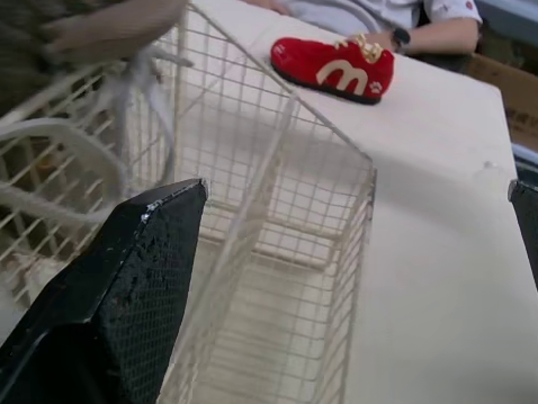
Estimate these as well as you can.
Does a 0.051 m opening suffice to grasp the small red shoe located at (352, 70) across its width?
No
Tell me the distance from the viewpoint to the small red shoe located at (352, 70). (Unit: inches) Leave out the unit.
22.3
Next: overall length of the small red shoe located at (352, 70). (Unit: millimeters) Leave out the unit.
162
